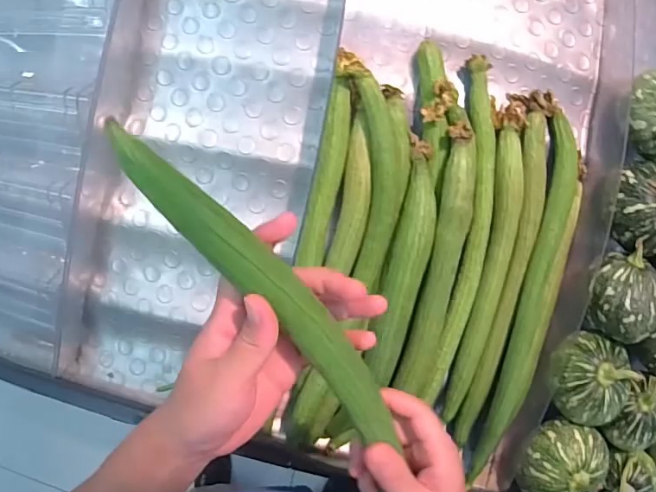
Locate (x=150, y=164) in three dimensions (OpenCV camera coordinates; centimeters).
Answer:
(-8.6, -4.1, 25.2)

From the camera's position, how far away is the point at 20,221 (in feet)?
1.963

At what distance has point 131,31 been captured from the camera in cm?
56.6

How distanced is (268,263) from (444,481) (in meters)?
0.215

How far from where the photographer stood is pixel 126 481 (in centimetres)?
33.0

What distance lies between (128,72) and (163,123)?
0.256 ft

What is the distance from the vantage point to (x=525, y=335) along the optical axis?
0.587m

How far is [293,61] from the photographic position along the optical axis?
0.595 m

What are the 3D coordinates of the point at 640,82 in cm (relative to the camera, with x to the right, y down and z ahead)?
(36.8, -18.6, 51.2)

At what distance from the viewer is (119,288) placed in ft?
2.067

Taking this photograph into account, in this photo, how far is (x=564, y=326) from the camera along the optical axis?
0.607 meters

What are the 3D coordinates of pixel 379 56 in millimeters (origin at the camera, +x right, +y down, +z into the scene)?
(67, -216, 588)

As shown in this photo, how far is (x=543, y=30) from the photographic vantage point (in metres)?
0.577

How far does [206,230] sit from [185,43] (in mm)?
405

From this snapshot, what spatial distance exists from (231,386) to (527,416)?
18.28 inches

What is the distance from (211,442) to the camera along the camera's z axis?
311 millimetres
